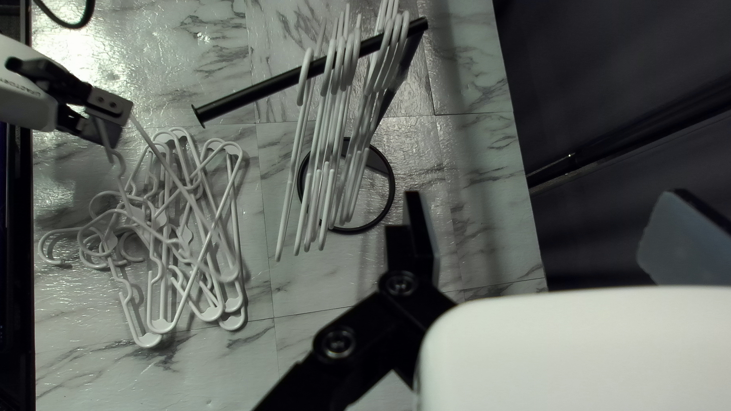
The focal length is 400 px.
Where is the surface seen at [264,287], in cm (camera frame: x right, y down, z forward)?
(-15.4, 11.6, 60.5)

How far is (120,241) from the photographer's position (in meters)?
0.57

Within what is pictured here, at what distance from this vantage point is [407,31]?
338mm

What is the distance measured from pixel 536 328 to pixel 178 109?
66.3 centimetres

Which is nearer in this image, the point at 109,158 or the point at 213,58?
the point at 109,158

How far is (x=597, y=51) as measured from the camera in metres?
0.70

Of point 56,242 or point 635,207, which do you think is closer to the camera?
point 56,242

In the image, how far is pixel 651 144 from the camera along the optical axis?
24.12 inches

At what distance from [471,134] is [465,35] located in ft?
0.65

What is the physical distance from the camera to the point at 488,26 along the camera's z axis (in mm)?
781

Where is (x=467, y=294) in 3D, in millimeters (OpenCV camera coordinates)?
(166, 141, 671)

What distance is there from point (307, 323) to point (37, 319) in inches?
14.03

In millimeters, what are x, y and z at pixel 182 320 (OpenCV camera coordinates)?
(-261, 157, 573)

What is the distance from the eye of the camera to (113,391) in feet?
1.77

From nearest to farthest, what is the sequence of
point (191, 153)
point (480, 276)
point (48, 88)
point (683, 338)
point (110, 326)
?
point (683, 338) → point (48, 88) → point (110, 326) → point (191, 153) → point (480, 276)

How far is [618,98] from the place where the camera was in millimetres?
674

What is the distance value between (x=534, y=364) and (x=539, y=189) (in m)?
0.88

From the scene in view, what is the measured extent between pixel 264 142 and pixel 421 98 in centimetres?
28.8

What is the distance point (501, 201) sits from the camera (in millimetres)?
716

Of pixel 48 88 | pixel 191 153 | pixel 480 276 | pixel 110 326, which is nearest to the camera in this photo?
pixel 48 88

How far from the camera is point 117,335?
21.73 inches

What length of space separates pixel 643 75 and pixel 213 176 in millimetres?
680
